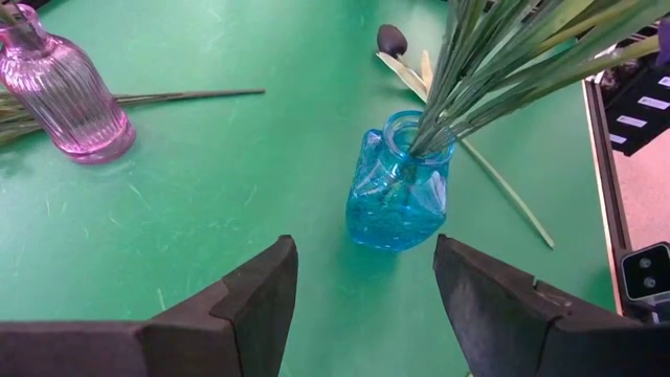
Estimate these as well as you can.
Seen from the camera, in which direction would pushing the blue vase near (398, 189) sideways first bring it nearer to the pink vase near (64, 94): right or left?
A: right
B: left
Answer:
B
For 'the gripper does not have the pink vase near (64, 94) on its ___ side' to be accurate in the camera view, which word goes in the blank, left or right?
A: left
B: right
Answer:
B
